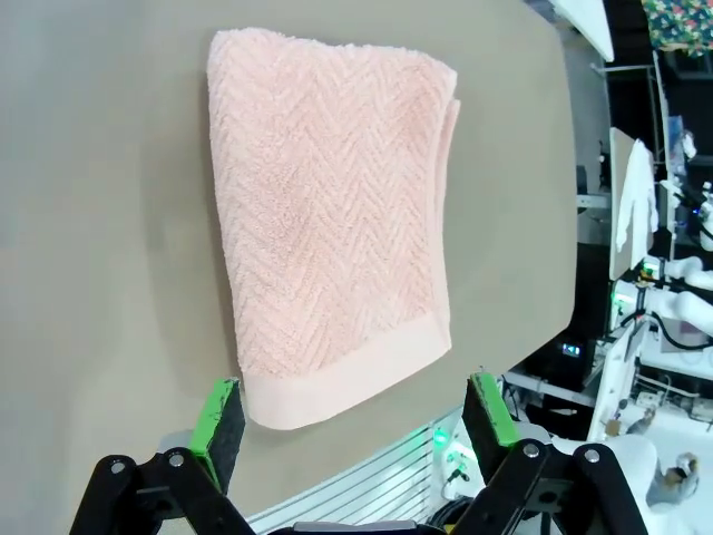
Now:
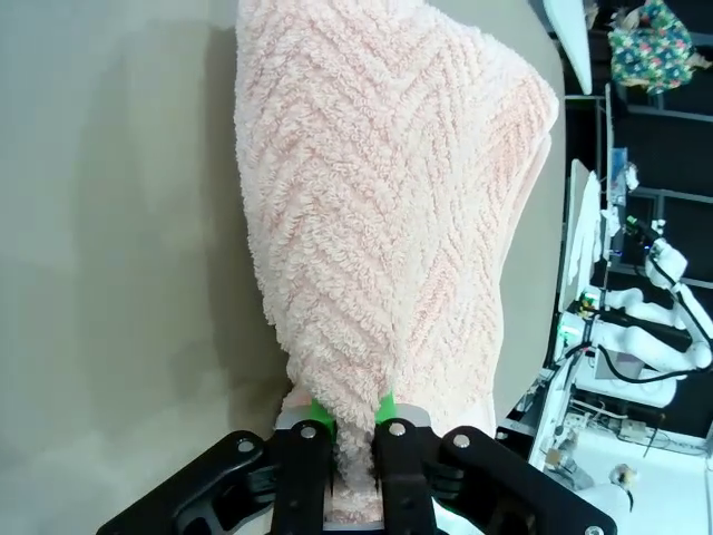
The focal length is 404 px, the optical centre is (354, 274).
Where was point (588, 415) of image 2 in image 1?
[661, 393]
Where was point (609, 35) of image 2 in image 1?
[643, 1]
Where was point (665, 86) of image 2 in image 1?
[704, 48]
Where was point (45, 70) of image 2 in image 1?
[124, 111]
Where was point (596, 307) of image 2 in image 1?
[656, 277]
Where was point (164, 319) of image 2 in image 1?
[195, 232]
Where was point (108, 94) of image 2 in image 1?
[158, 120]
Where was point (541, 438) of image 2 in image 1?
[601, 409]
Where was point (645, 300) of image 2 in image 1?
[704, 268]
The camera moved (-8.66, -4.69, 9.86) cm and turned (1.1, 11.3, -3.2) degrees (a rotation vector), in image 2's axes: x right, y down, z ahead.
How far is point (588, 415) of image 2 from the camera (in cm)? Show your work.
Match in image 1: (661, 393)
Lens distortion: too large to triangulate
Estimated depth ≈ 379.9 cm
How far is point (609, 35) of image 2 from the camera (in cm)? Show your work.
Match in image 1: (643, 1)
Lens distortion: too large to triangulate
Estimated depth ≈ 178.7 cm
